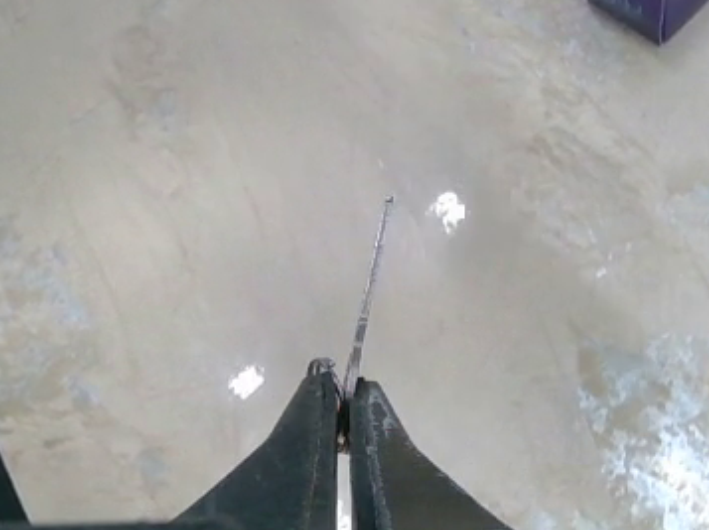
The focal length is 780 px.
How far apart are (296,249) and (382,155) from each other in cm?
6.3

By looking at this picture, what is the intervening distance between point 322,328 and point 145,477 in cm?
11.3

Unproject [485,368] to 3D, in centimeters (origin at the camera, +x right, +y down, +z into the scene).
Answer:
(5.7, 4.5, 34.1)

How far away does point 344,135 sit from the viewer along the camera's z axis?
0.402 metres

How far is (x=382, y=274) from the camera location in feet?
1.215

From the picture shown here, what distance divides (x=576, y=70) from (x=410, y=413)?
180mm

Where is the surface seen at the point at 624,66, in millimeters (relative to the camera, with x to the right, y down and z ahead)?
(126, -92, 367)

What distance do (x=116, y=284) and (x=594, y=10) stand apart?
0.279m

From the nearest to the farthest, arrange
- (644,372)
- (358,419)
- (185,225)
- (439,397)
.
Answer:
(358,419), (644,372), (439,397), (185,225)

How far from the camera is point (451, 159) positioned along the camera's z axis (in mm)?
379

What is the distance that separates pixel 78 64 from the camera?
18.74 inches

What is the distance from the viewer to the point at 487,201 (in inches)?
14.42

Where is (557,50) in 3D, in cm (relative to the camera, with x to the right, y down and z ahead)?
(9.8, -10.3, 38.1)

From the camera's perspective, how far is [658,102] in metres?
0.356

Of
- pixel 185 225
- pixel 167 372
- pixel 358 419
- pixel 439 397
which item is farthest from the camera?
pixel 185 225

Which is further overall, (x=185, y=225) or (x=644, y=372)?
(x=185, y=225)

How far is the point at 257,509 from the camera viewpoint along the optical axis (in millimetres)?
83

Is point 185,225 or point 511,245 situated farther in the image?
point 185,225

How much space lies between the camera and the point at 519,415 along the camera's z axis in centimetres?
33.0

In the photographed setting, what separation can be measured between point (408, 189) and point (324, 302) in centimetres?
6.8

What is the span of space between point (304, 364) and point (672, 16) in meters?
0.227

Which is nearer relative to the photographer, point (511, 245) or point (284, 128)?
point (511, 245)

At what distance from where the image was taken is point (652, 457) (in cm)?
30.9
